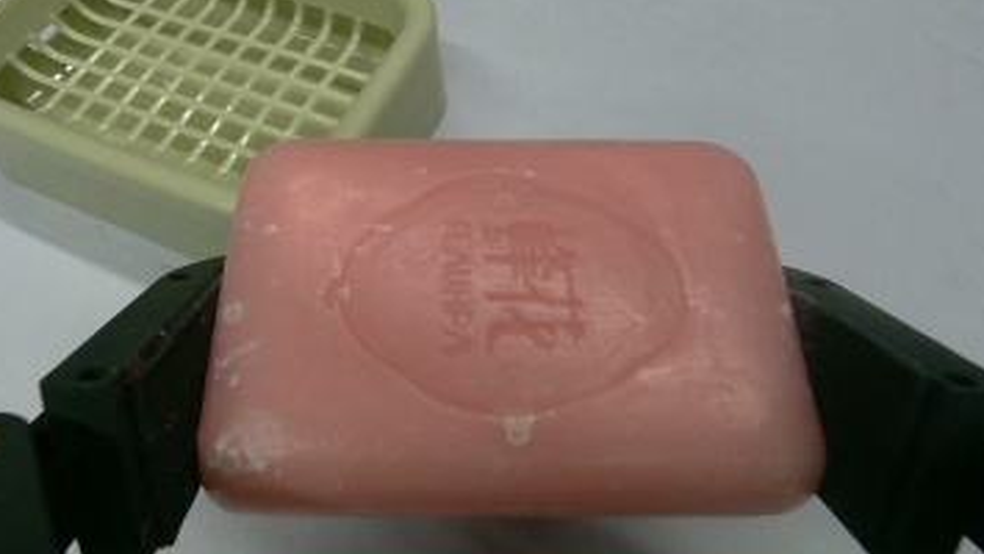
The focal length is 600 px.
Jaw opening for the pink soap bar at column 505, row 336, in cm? 5
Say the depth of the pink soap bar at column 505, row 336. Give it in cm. 7
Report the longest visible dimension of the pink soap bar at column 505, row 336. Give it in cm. 7
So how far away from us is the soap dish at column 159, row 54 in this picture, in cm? 18
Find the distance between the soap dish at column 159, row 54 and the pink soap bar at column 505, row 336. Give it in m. 0.16
